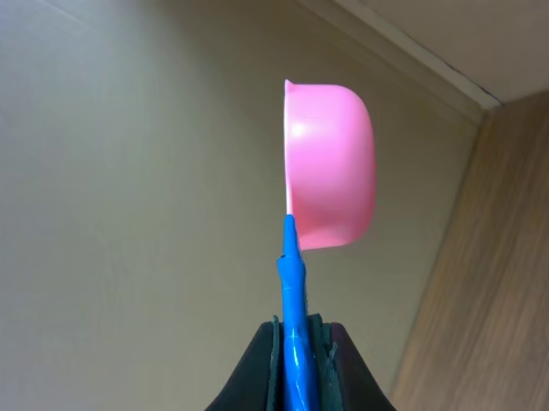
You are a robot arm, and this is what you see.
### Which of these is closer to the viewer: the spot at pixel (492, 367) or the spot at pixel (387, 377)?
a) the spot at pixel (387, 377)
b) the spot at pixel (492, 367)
b

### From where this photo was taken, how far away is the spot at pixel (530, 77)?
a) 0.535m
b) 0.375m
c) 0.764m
a

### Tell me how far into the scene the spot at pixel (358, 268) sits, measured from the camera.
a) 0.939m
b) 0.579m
b

